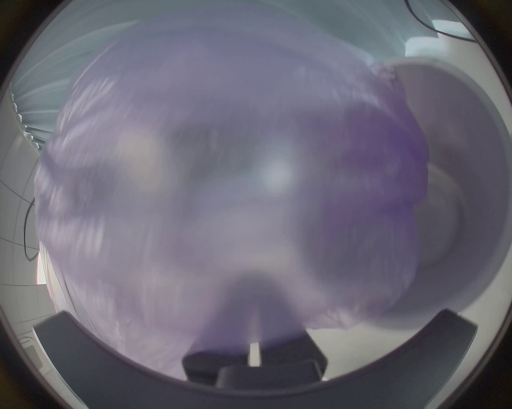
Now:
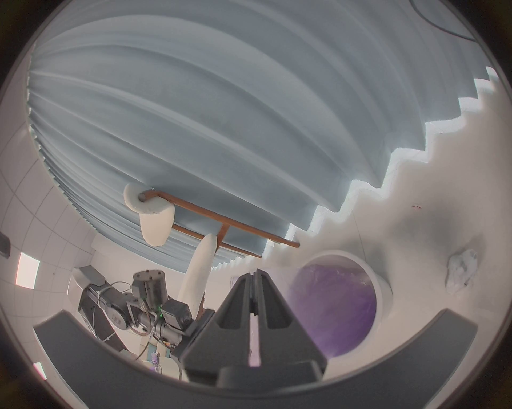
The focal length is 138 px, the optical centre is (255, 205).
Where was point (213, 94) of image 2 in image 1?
out of view
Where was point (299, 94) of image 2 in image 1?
out of view
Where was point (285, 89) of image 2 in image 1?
out of view
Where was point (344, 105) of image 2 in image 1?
out of view
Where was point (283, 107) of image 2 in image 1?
out of view
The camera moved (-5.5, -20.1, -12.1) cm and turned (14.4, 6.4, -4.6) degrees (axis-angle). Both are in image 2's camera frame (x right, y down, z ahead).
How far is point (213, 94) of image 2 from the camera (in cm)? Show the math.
Same point in image 1: out of view, so can't triangulate
Depth by eye: about 29.1 cm
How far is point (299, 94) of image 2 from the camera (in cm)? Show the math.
Same point in image 1: out of view, so can't triangulate
Depth by eye: about 26.3 cm
